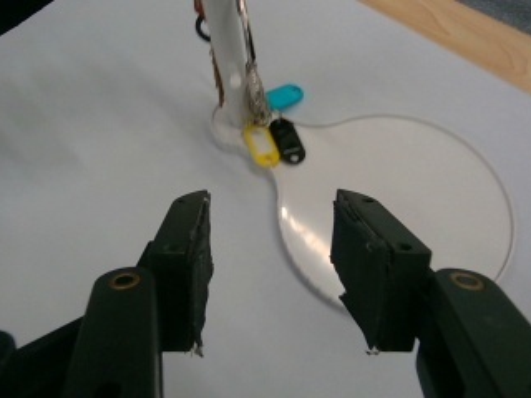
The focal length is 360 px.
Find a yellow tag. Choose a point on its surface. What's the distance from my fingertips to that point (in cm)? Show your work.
Where the fingertips would meet: pixel (270, 219), depth ≈ 11.2 cm
Yellow tag: pixel (258, 138), depth ≈ 31.1 cm
Ahead = object depth - fingertip depth = 31.1 - 11.2 = 19.9 cm
Right of the fingertips ≈ 0.5 cm
Down from the fingertips ≈ -5.8 cm
Straight-line distance = √(ahead² + right² + down²) = √(19.9² + 0.5² + (-5.8)²) = 20.7 cm
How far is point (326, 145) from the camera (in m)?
0.301
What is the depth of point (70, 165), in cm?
34.2
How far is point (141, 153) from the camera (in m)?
0.337
